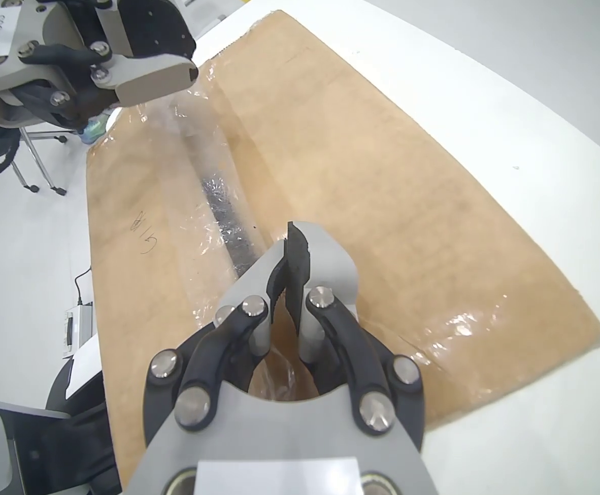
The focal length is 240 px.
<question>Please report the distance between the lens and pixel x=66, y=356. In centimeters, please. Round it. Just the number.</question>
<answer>108</answer>
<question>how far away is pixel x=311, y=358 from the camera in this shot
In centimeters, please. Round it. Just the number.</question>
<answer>9</answer>
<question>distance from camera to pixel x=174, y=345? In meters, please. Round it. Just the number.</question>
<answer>0.12</answer>
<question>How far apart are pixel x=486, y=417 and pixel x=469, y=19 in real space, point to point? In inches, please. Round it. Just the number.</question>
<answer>63</answer>
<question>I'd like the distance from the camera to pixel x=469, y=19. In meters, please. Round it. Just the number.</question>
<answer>1.03</answer>
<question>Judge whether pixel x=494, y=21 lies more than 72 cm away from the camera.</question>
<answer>Yes.</answer>
